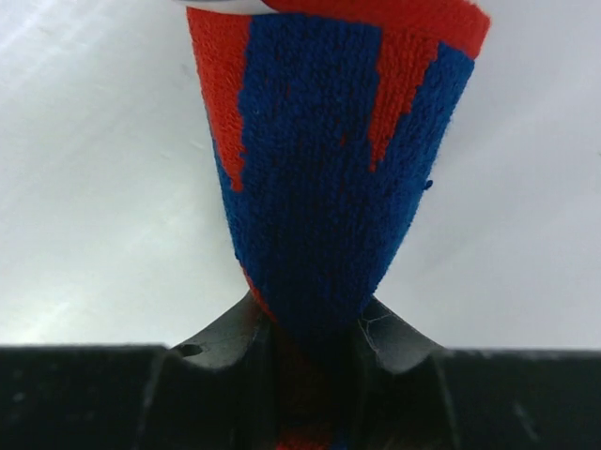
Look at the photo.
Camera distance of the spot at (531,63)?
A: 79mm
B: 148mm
B
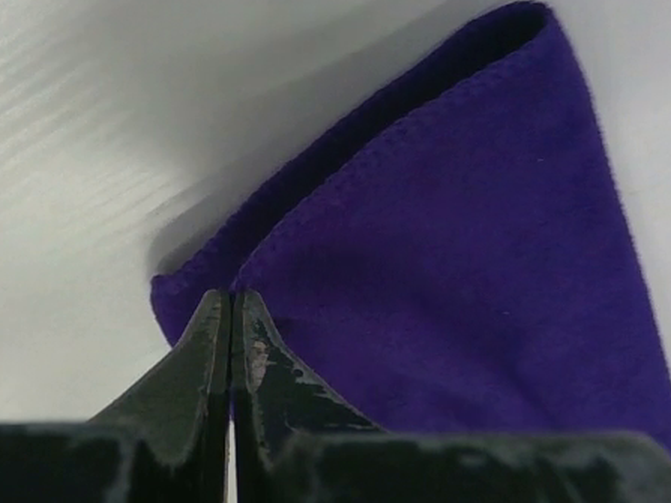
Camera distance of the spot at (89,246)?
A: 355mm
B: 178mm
B
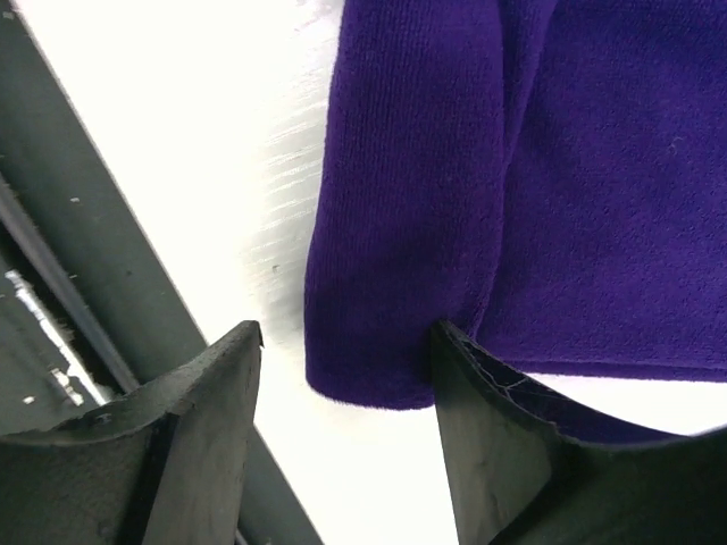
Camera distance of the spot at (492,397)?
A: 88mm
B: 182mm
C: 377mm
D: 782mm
A
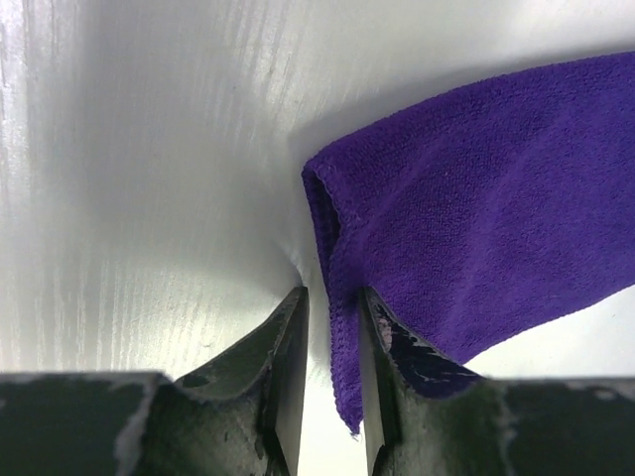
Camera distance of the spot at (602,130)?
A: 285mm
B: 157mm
B
